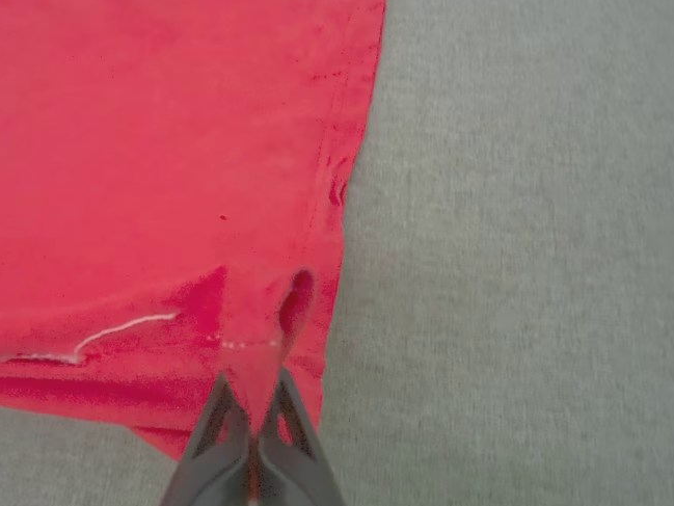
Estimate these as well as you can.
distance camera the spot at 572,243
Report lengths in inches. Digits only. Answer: 9.0
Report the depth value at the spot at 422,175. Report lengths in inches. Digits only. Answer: 9.4
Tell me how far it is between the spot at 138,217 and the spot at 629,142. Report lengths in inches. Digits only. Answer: 8.7
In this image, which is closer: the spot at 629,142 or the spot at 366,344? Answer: spot at 366,344
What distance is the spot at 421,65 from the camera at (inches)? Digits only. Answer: 10.7
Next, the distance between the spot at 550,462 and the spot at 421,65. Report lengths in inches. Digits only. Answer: 7.4
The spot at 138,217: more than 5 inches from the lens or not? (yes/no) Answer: yes
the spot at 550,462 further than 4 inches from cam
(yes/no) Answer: yes
